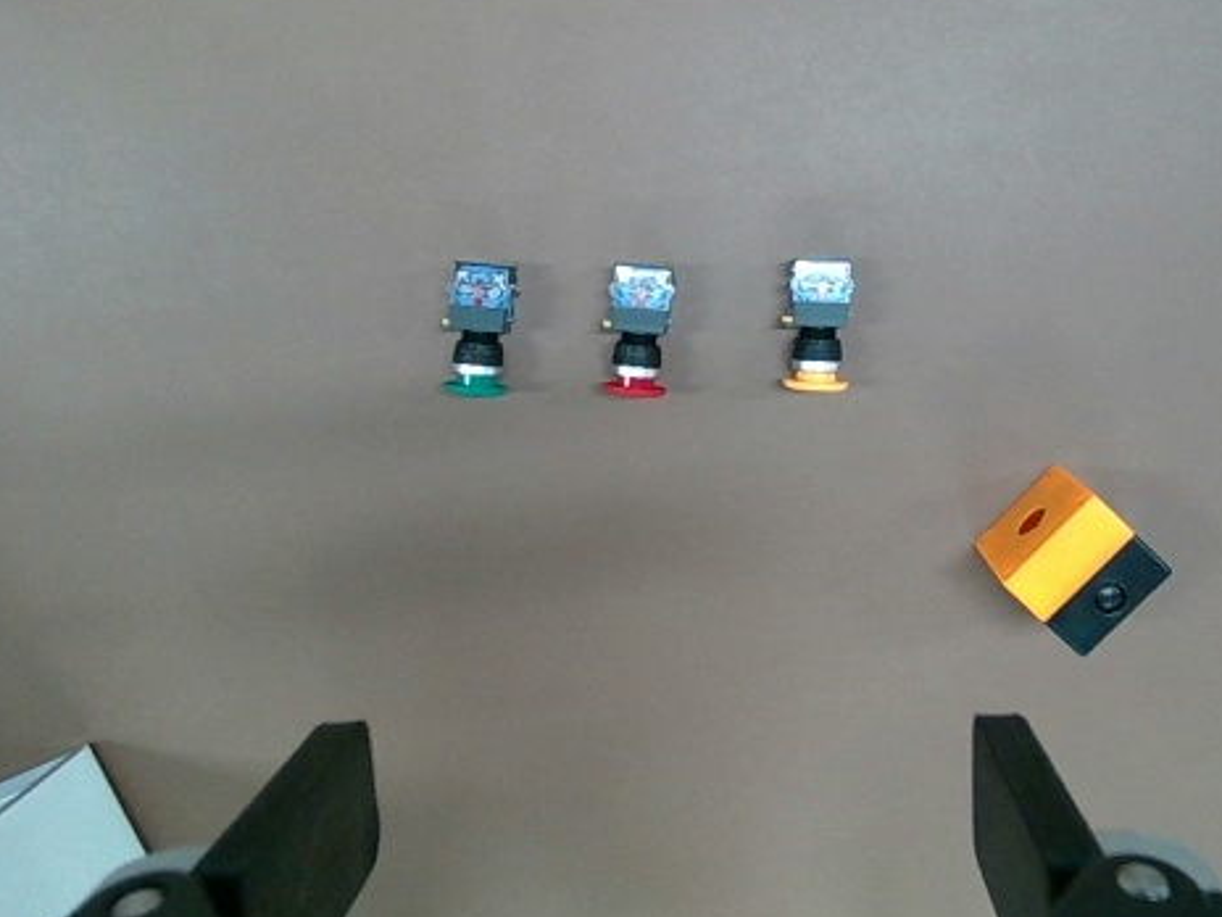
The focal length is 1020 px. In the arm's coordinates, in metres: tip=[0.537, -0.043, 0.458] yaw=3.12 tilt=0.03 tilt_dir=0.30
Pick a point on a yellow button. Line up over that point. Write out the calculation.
Yellow button: at (812, 328)
Where the gripper would land: (740, 365)
Error right in the image ≈ 0.043 m
Error up in the image ≈ 0.026 m
Image right, in the arm's axes = (cos(yaw), sin(yaw)) = (cos(3.12), sin(3.12)) = (-1.000, 0.022)
Image up, in the arm's axes = (-sin(yaw), cos(yaw)) = (-0.022, -1.000)
Move = error right × image right + error up × image up = 0.043 × (-1.000, 0.022) + 0.026 × (-0.022, -1.000) = (-0.044, -0.025) m
New position = tip + move = (0.537, -0.043) + (-0.044, -0.025) = (0.493, -0.068) m
Distance to move = √((-0.044)² + (-0.025)²) = 0.051 m
Lined up before moving (within 0.02 m)? 0.051 ≥ 0.02, so no
